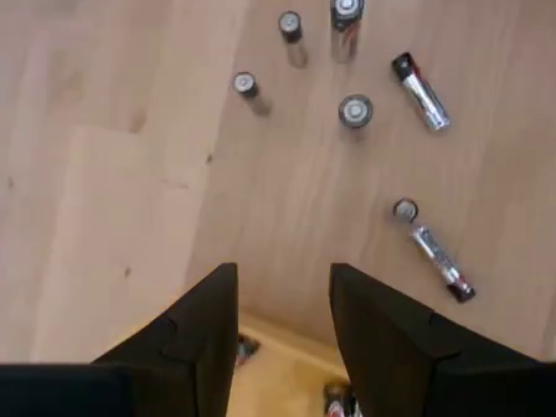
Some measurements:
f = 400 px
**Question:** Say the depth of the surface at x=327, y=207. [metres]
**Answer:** The estimated depth of the surface at x=327, y=207 from the camera is 0.223 metres.

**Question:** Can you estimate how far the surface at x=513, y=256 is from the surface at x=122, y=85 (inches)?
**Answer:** The Euclidean distance from the surface at x=122, y=85 to the surface at x=513, y=256 measures 9.4 inches.

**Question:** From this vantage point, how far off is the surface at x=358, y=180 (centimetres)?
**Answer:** Relative to the camera, the surface at x=358, y=180 sits at a depth of 22.1 centimetres.

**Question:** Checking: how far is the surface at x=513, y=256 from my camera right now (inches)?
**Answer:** The distance between the lens and the surface at x=513, y=256 is 8.3 inches.

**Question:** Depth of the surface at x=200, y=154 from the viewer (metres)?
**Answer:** The distance between the lens and the surface at x=200, y=154 is 0.234 metres.

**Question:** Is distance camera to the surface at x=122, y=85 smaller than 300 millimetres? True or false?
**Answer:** True

